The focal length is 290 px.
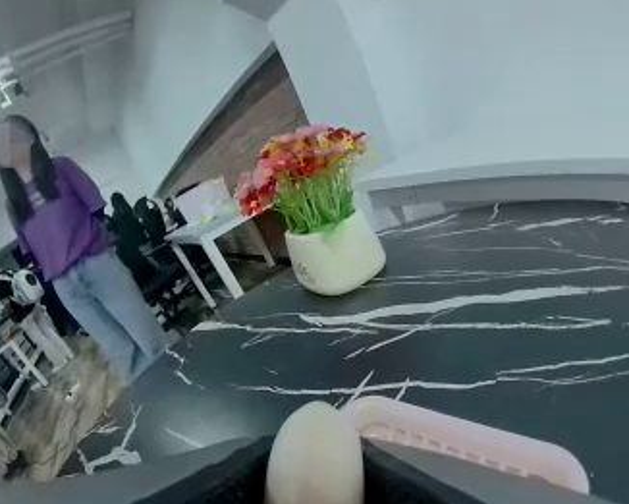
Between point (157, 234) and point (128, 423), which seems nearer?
point (128, 423)

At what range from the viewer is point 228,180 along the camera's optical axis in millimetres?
2767

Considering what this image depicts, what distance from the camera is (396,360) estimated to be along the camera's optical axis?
0.207 meters

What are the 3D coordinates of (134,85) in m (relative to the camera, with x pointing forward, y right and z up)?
(2.917, -2.051, 1.964)

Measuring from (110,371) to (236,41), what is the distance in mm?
2593

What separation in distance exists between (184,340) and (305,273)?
21.1cm

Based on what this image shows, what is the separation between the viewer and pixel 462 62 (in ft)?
2.790

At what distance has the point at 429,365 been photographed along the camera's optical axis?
7.42 inches

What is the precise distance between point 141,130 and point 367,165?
3.706 m

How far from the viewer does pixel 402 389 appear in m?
0.180

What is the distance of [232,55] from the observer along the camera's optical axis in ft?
5.018

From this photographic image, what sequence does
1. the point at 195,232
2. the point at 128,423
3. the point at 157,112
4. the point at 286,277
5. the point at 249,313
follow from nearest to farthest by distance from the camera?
the point at 128,423, the point at 249,313, the point at 286,277, the point at 195,232, the point at 157,112

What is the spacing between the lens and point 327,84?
1.092 m

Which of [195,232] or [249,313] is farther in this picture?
[195,232]

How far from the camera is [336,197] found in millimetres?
319

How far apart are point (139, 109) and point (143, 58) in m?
0.925

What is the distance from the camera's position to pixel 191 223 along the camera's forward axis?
75.44 inches

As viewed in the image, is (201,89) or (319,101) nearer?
(319,101)

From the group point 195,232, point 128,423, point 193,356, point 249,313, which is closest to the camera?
point 128,423

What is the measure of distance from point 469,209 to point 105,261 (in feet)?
4.263

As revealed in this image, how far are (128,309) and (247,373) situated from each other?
1.177 metres

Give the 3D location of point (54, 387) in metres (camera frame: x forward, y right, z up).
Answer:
(2.328, -2.831, -1.349)

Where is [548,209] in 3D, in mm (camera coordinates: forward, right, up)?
(329, 310, 66)
